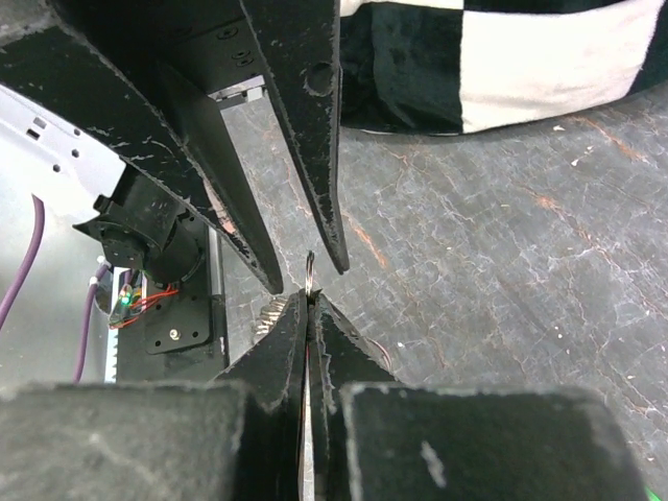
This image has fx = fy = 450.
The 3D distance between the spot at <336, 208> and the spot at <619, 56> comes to 0.398 m.
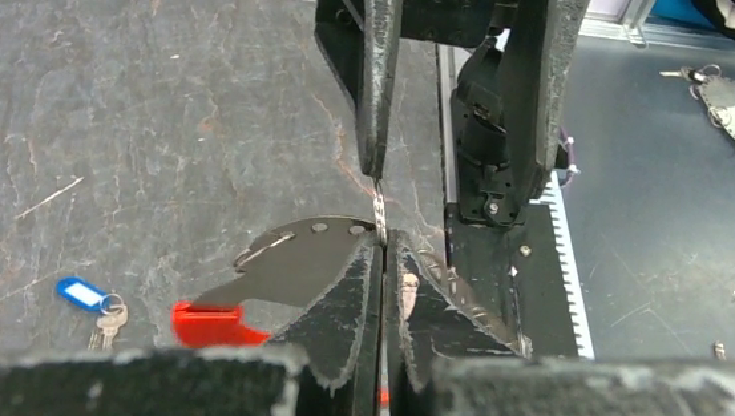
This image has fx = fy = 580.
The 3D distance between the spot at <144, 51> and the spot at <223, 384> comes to 0.750 m.
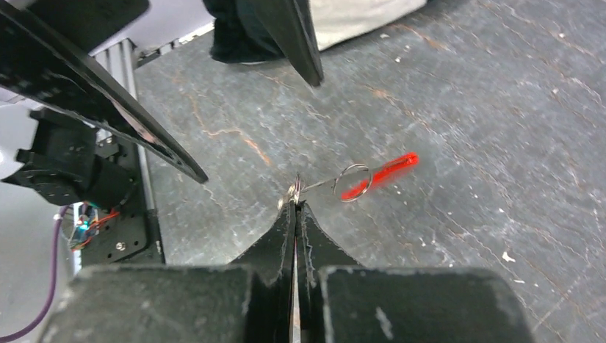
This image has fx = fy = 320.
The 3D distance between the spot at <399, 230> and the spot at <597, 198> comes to 0.185 m.
